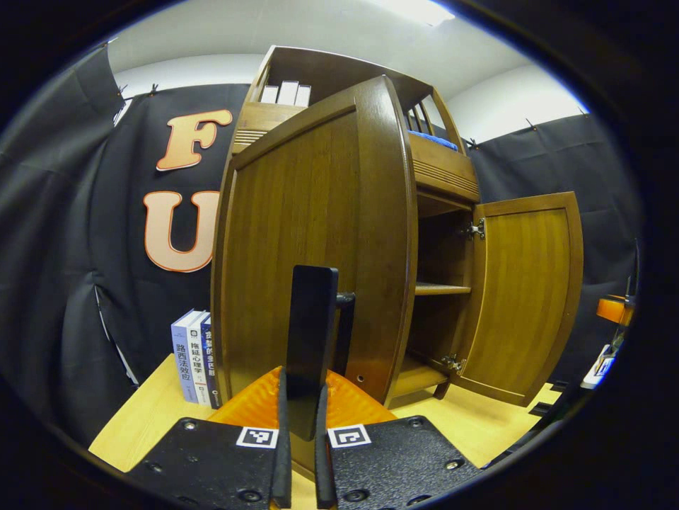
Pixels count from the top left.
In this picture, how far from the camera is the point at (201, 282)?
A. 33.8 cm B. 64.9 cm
B

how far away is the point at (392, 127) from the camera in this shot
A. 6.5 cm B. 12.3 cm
B

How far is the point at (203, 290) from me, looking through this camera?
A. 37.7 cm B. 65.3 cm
B

